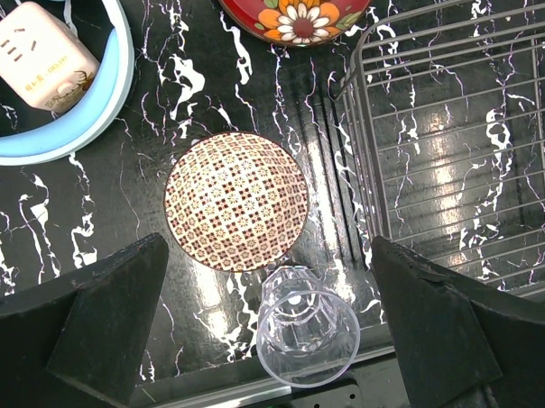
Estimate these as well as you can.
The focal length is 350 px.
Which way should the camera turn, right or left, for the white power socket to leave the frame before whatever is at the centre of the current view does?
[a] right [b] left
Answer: a
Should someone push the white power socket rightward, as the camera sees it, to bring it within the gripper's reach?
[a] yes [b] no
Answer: a
